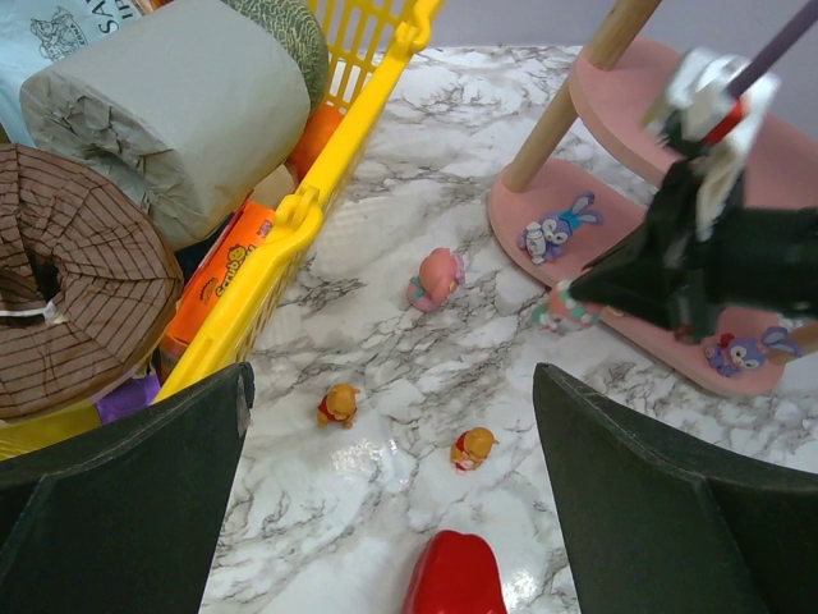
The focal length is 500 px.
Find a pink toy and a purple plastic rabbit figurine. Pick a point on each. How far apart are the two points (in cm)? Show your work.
Pink toy: at (441, 274), depth ~ 46.1 cm
Purple plastic rabbit figurine: at (731, 357), depth ~ 51.7 cm
Offset across the image ~ 31.7 cm
Depth offset = 51.7 - 46.1 = 5.6 cm
Total distance = sqrt(offset across the image**2 + depth offset**2) = sqrt(31.7**2 + 5.6**2) = 32.2 cm
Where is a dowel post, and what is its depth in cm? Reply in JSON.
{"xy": [546, 133], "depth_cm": 49.9}
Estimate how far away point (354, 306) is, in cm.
48.4
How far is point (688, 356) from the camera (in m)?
0.539
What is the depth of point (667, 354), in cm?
53.7
